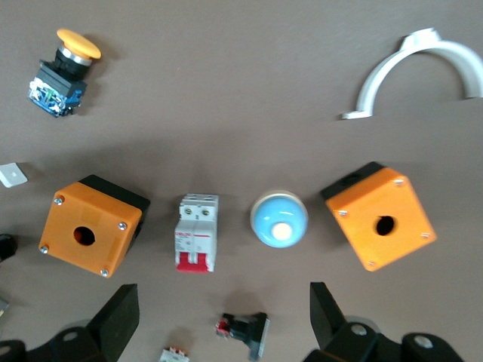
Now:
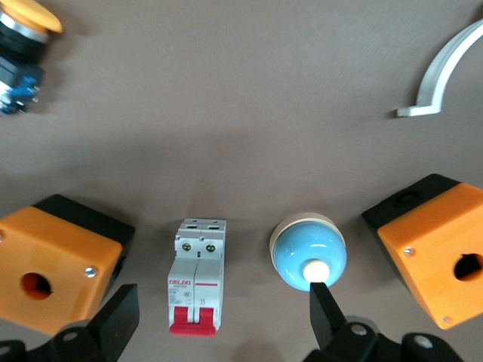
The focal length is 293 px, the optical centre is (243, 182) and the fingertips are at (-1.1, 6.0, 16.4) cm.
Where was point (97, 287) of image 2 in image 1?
[126, 238]
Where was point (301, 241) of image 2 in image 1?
[272, 210]
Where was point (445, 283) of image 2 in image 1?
[370, 237]
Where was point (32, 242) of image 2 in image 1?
[82, 204]
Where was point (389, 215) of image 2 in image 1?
[336, 190]
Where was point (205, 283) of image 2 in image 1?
[201, 235]
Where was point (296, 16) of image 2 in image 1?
[268, 46]
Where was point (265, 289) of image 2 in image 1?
[247, 249]
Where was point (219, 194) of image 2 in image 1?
[213, 175]
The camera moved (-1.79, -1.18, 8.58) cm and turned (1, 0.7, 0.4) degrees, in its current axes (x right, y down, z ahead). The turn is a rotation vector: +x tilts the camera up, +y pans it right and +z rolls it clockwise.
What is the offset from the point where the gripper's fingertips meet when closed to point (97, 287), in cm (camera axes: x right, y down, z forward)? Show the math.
Match in image 1: (126, 238)
Lens distortion: small
Without the rotation = (126, 238) rotated by (-1, -0.7, -0.4) degrees = (122, 244)
Shift in y = 244 - 287 = -43 px
Pixels from centre = 244 - 182 = 62 px
Depth = (focal length * move down - pixels from centre * move ahead) / shift = (293 * (-1.18) - 62 * 8.58) / (-43) = (-345.74 - 531.96) / (-43) = -877.7 / (-43) = 20.4 cm
Right of the camera = (x - centre x) * depth / focal length = (97 - 243) * 20.4 / 293 = -10.2 cm
Down from the camera = (y - centre y) * depth / focal length = (287 - 182) * 20.4 / 293 = 7.3 cm
From the fingertips = (right, down, depth) - fingertips = (-10.2, 7.3, 20.4) - (-1.1, 6.0, 16.4) = (-9.1, 1.3, 4.0) cm
If I closed now, would that point be between the fingertips? no
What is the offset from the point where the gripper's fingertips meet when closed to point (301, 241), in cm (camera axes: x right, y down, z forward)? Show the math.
Match in image 1: (272, 210)
Lens distortion: small
Without the rotation = (272, 210) rotated by (-1, -0.7, -0.4) degrees = (269, 215)
Shift in x = 269 - 301 = -32 px
Pixels from centre = 269 - 243 = 26 px
Depth = (focal length * move right - pixels from centre * move ahead) / shift = (293 * (-1.79) - 26 * 8.58) / (-32) = (-524.47 - 223.08) / (-32) = -747.55 / (-32) = 23.4 cm
Right of the camera = (x - centre x) * depth / focal length = (301 - 243) * 23.4 / 293 = 4.6 cm
Down from the camera = (y - centre y) * depth / focal length = (241 - 182) * 23.4 / 293 = 4.7 cm
From the fingertips = (right, down, depth) - fingertips = (4.6, 4.7, 23.4) - (-1.1, 6.0, 16.4) = (5.7, -1.3, 7.0) cm
If I closed now, would that point be between the fingertips? no
